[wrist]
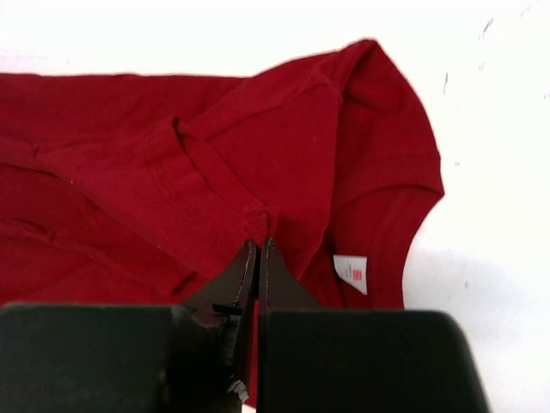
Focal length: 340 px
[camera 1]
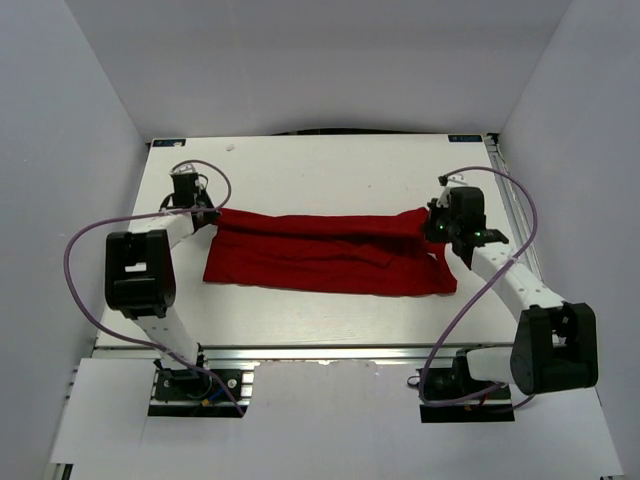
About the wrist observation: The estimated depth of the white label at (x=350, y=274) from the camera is 9.2 inches.
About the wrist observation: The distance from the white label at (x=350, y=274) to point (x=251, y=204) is 3.3 inches.
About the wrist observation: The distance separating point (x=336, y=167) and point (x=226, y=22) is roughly 5.4 inches.
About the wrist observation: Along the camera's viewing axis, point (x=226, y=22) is 10.0 inches out.
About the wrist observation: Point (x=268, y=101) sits 9.3 inches from the camera.
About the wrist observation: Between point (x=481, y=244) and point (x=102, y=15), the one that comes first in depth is point (x=481, y=244).
